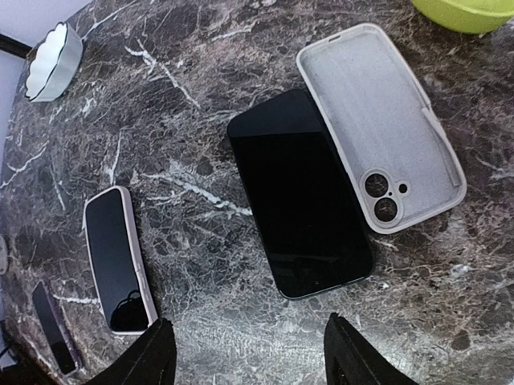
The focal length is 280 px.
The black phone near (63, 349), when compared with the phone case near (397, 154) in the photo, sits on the left.
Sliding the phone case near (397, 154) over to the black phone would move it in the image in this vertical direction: down.
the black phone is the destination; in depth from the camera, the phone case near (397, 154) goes farther
